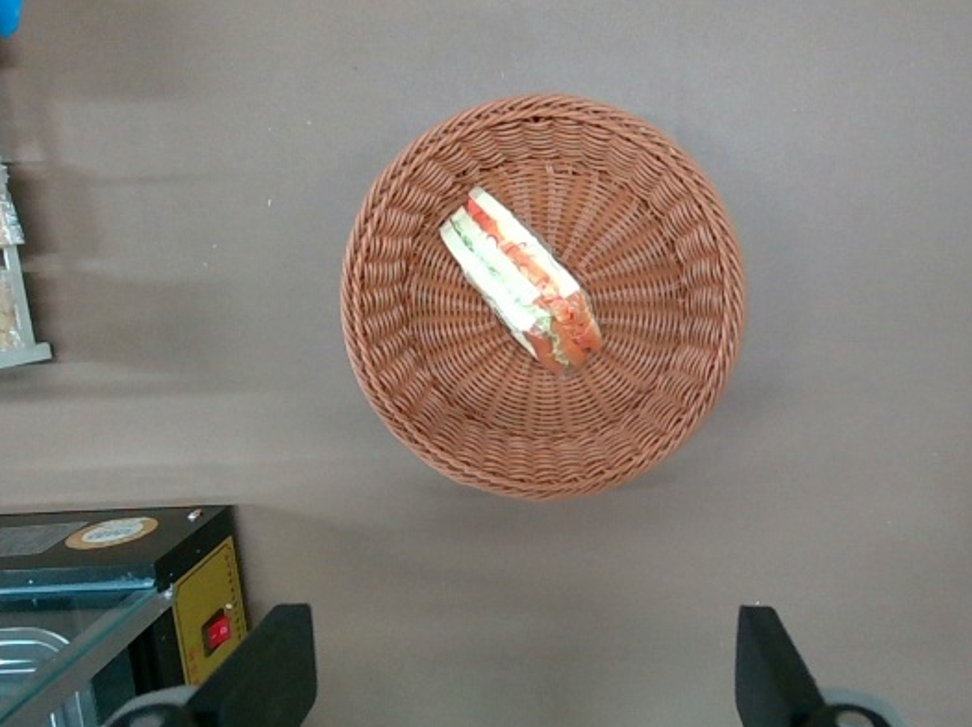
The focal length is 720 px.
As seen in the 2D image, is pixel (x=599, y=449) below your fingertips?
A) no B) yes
A
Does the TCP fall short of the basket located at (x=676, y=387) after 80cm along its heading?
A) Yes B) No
B
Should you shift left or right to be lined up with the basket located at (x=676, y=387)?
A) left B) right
B
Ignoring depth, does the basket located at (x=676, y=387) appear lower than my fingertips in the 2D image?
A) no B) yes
A
